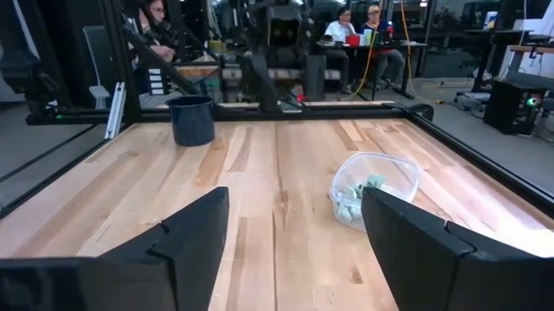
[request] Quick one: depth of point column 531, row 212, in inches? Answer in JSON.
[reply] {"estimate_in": 14.9}
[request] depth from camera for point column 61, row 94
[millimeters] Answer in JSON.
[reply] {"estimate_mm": 740}
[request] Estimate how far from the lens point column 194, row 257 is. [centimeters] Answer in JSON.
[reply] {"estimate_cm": 7.0}
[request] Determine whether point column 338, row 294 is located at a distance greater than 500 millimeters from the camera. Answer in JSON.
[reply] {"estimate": false}
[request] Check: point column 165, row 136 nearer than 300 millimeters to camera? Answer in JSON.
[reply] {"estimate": false}
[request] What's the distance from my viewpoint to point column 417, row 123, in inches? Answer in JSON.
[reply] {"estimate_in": 27.6}
